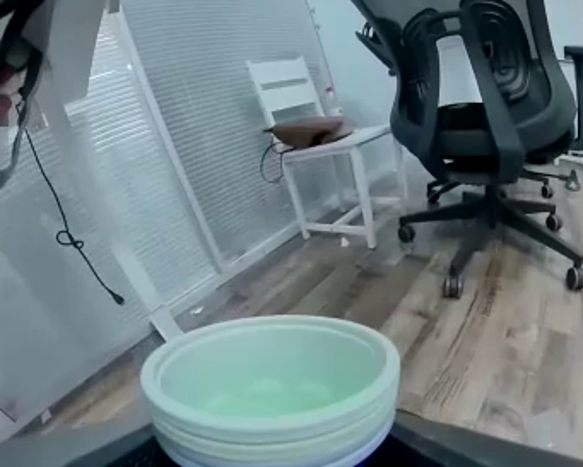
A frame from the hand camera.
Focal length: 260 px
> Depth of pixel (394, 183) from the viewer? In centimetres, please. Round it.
Approximately 179 centimetres.
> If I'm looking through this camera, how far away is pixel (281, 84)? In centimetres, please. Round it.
Approximately 117 centimetres.
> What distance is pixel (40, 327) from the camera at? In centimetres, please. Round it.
Approximately 60 centimetres.
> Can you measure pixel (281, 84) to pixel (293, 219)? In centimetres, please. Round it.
Approximately 68 centimetres.
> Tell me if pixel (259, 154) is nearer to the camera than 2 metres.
Yes.
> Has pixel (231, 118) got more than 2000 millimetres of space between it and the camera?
No.
